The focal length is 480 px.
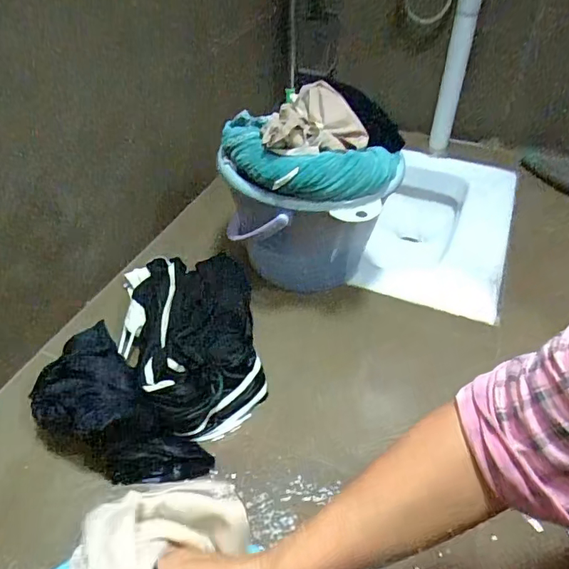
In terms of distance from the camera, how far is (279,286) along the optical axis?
0.868 meters

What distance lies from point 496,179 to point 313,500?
931 mm

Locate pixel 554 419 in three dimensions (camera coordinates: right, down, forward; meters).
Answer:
(0.168, 0.084, 0.300)

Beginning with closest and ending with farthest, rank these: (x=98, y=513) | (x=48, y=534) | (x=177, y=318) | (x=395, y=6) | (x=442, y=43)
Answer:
(x=98, y=513), (x=48, y=534), (x=177, y=318), (x=395, y=6), (x=442, y=43)

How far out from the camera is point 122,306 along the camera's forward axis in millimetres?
894

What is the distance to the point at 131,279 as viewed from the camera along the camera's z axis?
0.868 meters

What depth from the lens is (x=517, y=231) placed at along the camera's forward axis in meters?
1.063

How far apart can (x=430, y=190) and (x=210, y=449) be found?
840 mm

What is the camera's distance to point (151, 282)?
0.816 meters

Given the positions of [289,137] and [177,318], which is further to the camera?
[177,318]

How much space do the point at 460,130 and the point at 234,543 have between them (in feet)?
3.532

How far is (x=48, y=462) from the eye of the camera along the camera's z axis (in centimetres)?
68.3

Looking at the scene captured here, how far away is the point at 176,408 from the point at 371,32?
841 mm

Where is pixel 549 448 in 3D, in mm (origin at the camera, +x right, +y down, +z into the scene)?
(167, 103, 303)

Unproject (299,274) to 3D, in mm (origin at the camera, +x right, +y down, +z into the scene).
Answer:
(27, -17, 848)

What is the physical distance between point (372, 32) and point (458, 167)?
15.49 inches

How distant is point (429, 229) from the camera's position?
1.244 meters

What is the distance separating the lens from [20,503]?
635 mm

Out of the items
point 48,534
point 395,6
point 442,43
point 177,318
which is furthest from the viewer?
point 442,43

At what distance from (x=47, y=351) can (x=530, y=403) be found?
0.733 m

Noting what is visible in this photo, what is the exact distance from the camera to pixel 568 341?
30.5 centimetres

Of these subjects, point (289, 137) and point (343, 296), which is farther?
point (343, 296)
